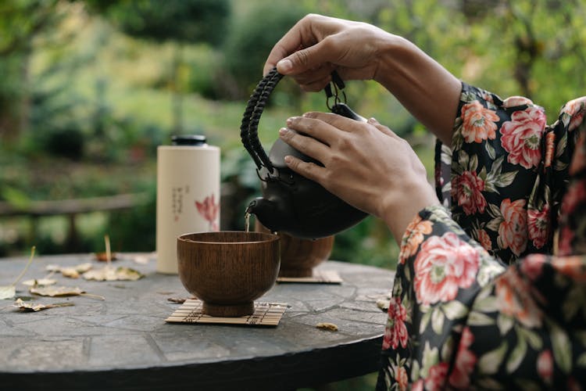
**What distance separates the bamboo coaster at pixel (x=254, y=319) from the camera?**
~93.6 centimetres

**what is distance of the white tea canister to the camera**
~120.9 centimetres

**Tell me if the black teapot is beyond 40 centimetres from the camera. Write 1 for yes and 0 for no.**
1

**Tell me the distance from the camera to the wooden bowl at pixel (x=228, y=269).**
~90.8 centimetres

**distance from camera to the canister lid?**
~122.2 centimetres

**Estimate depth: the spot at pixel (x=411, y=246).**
~83.8 centimetres

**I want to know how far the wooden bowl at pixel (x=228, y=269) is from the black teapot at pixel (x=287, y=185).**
~11.1 centimetres

